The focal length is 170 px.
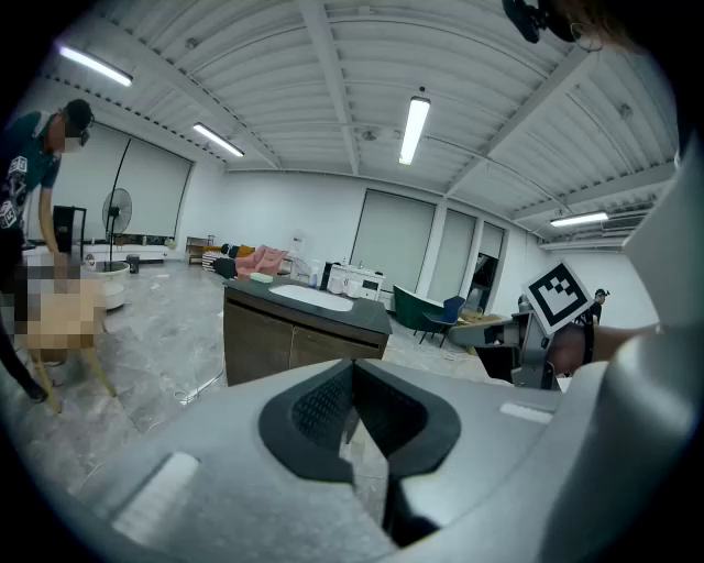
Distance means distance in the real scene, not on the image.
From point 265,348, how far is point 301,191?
145.62 inches

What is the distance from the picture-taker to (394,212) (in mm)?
3425

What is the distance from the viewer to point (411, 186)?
9.866 feet

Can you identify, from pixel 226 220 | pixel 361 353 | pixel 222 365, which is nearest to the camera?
pixel 361 353

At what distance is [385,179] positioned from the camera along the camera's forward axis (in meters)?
3.05

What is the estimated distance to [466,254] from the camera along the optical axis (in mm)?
3297

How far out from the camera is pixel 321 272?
11.815ft

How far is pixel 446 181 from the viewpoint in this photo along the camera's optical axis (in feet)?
9.09

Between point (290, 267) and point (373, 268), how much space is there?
1.74m

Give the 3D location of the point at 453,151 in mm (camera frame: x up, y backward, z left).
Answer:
(1929, -1863, -1512)

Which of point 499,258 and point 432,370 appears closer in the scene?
point 432,370

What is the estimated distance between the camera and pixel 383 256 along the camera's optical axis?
353.5 cm

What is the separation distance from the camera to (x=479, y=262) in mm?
3328

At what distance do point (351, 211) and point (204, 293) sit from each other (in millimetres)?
3137

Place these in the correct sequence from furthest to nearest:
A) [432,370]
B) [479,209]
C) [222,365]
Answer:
[479,209] > [432,370] > [222,365]

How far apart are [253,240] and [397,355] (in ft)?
12.89

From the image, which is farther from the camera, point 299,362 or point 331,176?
point 331,176

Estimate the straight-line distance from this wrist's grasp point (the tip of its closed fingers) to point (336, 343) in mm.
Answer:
585

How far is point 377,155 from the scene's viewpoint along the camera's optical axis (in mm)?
2553

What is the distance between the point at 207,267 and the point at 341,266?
3.19m

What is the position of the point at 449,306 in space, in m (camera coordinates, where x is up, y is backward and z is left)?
(-0.404, -2.374, -1.528)

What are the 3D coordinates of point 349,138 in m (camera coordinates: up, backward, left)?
(2.079, -1.976, 0.039)

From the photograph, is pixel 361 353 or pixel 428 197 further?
pixel 428 197

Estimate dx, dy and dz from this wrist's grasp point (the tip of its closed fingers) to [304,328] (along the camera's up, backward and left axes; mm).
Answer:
(-146, -554, 207)

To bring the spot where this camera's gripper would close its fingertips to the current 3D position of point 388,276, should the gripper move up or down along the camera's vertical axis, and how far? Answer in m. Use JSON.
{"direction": "up", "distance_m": 0.142}

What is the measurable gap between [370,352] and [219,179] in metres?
5.51

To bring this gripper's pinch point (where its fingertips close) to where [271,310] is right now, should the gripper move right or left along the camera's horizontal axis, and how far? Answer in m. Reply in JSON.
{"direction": "left", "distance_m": 0.353}
